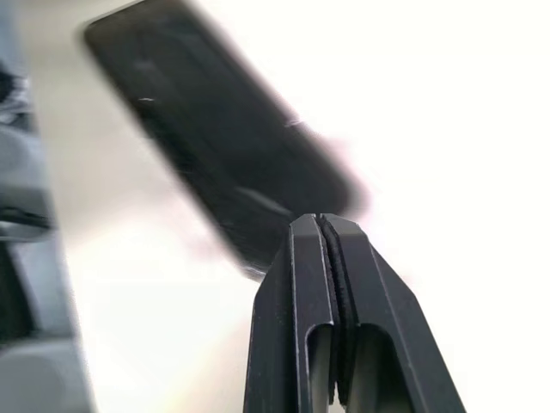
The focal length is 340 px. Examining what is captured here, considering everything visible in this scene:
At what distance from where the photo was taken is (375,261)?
69 millimetres

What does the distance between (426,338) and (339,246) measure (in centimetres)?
2.3

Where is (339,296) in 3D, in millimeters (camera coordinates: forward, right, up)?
(64, 13, -17)

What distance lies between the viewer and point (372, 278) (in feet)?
0.21

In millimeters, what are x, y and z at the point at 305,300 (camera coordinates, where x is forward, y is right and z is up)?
(61, 6, -17)

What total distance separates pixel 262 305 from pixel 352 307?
0.02 metres

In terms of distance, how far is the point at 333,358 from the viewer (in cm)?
6.1

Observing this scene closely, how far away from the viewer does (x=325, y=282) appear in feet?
0.21

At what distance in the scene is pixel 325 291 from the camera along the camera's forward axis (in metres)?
0.06

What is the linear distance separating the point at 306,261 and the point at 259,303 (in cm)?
1.2

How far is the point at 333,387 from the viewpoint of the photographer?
6.3cm

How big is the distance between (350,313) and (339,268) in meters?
0.01

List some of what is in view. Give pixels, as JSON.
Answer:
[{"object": "case", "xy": [215, 147]}]

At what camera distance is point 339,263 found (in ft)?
0.23

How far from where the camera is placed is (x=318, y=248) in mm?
73
